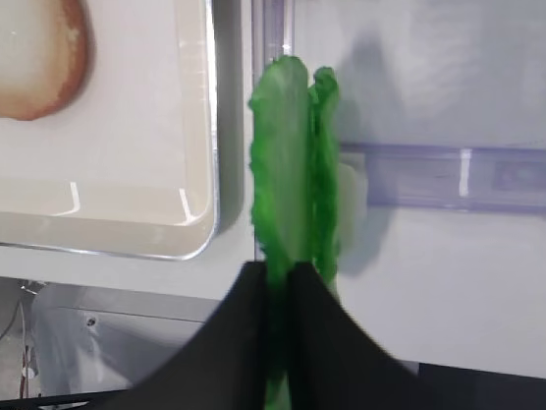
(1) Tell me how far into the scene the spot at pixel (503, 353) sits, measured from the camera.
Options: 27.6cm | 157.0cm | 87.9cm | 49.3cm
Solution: 27.6cm
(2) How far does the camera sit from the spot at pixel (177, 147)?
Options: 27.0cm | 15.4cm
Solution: 27.0cm
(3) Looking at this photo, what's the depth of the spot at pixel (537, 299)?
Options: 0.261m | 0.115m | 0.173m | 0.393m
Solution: 0.261m
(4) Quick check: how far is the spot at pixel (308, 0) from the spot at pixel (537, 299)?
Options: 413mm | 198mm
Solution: 198mm
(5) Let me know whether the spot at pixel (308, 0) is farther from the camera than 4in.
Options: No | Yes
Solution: Yes
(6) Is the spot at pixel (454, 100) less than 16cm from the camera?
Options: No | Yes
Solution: No
